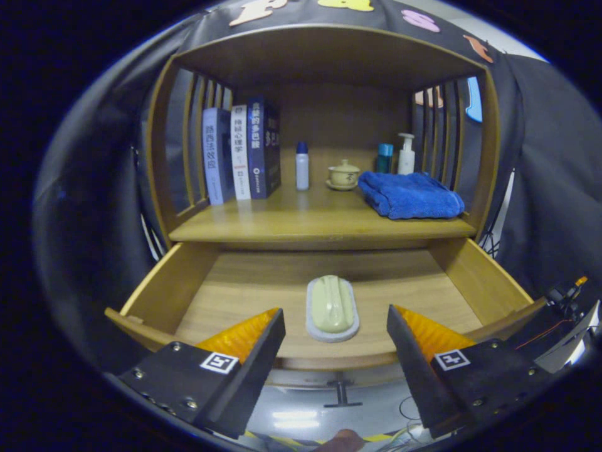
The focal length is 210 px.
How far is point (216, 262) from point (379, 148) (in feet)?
1.669

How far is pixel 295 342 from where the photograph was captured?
0.243 m

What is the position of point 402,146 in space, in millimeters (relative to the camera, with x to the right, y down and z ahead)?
(293, -281, 520)

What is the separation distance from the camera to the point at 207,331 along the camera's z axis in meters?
0.256

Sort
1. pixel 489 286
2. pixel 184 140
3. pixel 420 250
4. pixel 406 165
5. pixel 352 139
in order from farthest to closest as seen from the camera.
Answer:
pixel 352 139
pixel 406 165
pixel 420 250
pixel 184 140
pixel 489 286

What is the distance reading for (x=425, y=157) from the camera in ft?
1.439

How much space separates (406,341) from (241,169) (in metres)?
0.448

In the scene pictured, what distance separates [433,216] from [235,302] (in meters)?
0.381

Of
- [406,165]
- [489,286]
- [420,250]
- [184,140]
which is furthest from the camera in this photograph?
[406,165]

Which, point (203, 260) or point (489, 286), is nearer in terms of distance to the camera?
point (489, 286)

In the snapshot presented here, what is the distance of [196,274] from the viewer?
34.5cm

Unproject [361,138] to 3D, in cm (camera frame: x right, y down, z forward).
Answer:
(16.5, -29.6, 53.2)

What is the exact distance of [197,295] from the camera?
0.330 m

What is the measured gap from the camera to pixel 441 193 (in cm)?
30.9

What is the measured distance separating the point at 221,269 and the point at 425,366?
41.6 cm

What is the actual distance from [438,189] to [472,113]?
604 mm

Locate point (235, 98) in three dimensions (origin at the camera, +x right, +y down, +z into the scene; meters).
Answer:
(-0.217, -0.429, 0.473)

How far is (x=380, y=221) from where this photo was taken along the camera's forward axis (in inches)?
12.37

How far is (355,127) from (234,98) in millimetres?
378

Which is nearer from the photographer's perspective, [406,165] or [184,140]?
[184,140]

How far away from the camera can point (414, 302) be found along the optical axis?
11.28 inches

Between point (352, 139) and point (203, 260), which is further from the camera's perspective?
point (352, 139)

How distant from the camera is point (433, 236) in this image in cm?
27.2
